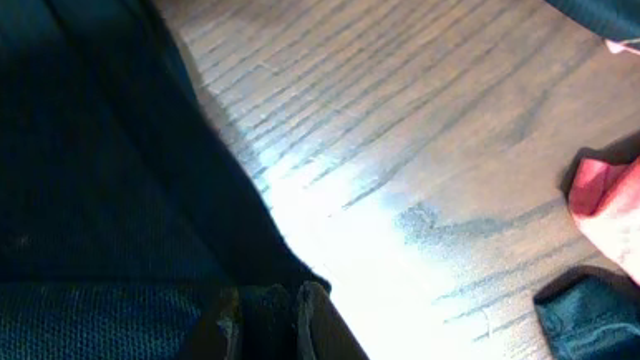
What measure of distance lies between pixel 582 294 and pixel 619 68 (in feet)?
0.339

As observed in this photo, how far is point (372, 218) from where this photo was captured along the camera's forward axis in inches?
8.74

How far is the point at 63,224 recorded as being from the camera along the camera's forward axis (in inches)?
7.31

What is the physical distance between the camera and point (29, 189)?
0.179m

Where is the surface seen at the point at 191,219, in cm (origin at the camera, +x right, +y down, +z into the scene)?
(-4.7, 1.4, 19.4)

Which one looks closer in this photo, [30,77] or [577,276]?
[30,77]

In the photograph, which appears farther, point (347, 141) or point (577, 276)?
point (577, 276)

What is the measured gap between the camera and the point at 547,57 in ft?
0.695

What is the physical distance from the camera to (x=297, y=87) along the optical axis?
0.191 metres

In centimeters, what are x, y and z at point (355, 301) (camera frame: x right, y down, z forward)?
(1.4, 5.1, 23.7)

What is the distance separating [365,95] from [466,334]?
0.421 ft

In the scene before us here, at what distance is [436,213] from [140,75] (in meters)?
0.130

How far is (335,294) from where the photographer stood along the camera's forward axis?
23.3 centimetres

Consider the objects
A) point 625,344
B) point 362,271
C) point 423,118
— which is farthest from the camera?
point 625,344

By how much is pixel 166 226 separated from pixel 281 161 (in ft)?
0.158

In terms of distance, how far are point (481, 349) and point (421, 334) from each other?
0.110 feet

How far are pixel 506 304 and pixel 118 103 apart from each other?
0.628 feet

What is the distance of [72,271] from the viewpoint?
0.192 m

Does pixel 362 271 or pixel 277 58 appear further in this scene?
pixel 362 271

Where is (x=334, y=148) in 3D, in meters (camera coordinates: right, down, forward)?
(0.005, -0.012, 0.205)

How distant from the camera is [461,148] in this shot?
0.719 ft

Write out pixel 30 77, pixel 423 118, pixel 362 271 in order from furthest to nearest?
pixel 362 271 → pixel 423 118 → pixel 30 77

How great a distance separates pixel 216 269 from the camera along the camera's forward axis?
200mm
